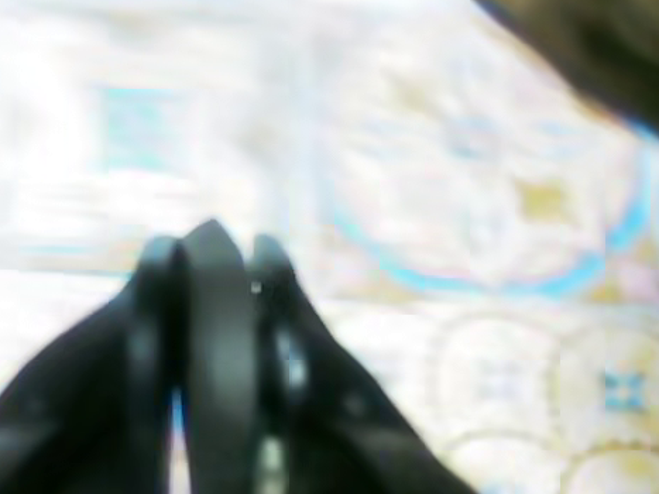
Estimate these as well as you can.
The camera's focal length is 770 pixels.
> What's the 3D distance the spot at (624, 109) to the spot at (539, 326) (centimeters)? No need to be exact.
About 6 cm, straight-line.
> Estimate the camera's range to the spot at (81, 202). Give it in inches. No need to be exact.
Somewhere near 7 in.
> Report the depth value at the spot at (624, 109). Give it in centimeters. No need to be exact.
Roughly 20 cm from the viewpoint.
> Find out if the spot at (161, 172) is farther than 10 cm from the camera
Yes.
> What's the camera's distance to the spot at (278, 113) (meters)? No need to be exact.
It's roughly 0.19 m from the lens.
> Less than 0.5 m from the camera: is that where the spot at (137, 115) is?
Yes.
